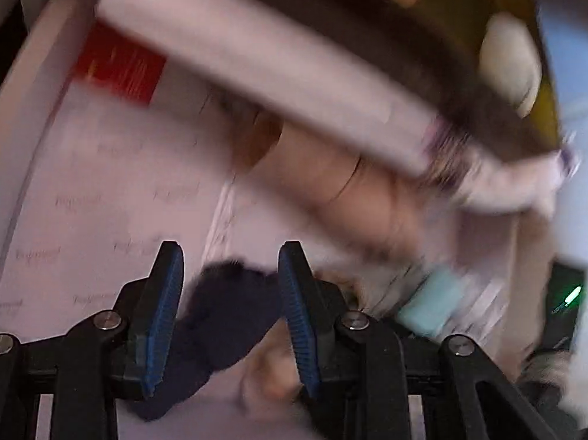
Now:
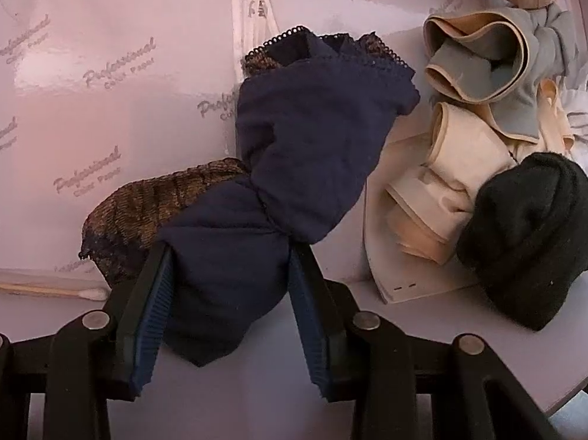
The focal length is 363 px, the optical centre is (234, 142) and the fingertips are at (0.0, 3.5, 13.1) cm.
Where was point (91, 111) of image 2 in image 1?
[109, 261]
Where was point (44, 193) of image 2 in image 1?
[63, 300]
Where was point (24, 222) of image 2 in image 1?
[42, 310]
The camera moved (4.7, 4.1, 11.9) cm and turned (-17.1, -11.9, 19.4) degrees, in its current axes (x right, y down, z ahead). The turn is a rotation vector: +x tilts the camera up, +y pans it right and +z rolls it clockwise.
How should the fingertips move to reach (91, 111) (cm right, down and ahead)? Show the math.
Match in image 1: (109, 261)
Lens distortion: large, but it has little effect on this depth
With the camera's turn undone = (109, 261) rotated by (17.1, 11.9, -19.4) degrees = (217, 167)
Shift in x = 217 - 91 = 126 px
Pixels from centre = 217 - 234 = -17 px
Depth = (focal length * move right - pixels from centre * move ahead) / shift = (363 * 4.7 - (-17) * 11.9) / 126 = (1706.1 - (-202.3)) / 126 = 1908.4 / 126 = 15.1 cm
Right of the camera ~ -6.3 cm
Down from the camera ~ -1.4 cm
From the fingertips = (right, down, depth) - fingertips = (-6.3, -1.4, 15.1) - (0.0, 3.5, 13.1) = (-6.3, -4.9, 2.0) cm
Is that point where the fingertips would close? no
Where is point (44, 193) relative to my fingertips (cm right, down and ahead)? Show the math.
Match in image 1: (63, 300)
Lens distortion: large, but it has little effect on this depth
With the camera's turn undone = (63, 300) rotated by (17.1, 11.9, -19.4) degrees = (193, 208)
Shift in x = 193 - 44 = 149 px
Pixels from centre = 193 - 234 = -41 px
Depth = (focal length * move right - pixels from centre * move ahead) / shift = (363 * 4.7 - (-41) * 11.9) / 149 = (1706.1 - (-487.9)) / 149 = 2194 / 149 = 14.7 cm
Right of the camera ~ -8.5 cm
Down from the camera ~ 2.3 cm
From the fingertips = (right, down, depth) - fingertips = (-8.5, 2.3, 14.7) - (0.0, 3.5, 13.1) = (-8.5, -1.2, 1.6) cm
Is that point where the fingertips would close? no
